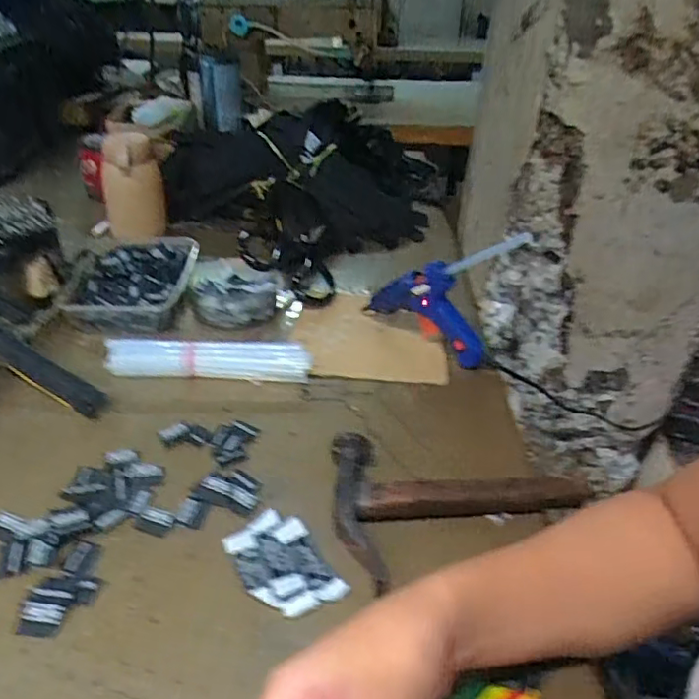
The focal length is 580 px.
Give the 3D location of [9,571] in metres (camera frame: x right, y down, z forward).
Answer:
(-0.217, 0.142, 0.369)

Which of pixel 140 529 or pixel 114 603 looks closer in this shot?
pixel 114 603

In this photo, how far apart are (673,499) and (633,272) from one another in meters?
0.264

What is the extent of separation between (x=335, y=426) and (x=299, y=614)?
17.6 cm

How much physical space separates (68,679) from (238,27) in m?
1.643

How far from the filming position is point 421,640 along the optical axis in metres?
0.252

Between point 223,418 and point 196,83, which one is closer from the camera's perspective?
point 223,418

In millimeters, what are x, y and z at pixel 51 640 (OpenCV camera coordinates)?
(-173, 169, 335)

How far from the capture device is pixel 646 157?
1.598ft

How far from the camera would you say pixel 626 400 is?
0.630m

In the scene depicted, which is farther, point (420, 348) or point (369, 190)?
point (369, 190)

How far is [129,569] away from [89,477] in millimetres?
88

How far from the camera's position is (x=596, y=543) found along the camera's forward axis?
0.332 metres

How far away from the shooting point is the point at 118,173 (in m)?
0.747

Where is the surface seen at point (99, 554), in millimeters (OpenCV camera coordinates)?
(-165, 136, 383)

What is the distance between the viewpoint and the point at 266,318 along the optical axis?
2.068 feet

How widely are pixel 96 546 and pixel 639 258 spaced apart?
1.688ft

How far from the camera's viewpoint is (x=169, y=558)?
0.383 metres

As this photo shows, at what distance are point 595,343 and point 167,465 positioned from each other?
42.9cm

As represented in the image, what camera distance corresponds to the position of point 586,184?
0.501m

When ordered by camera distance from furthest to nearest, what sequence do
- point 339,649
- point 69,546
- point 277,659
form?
point 69,546 → point 277,659 → point 339,649

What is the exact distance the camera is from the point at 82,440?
475 mm

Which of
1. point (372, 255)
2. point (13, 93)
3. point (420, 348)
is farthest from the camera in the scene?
point (13, 93)
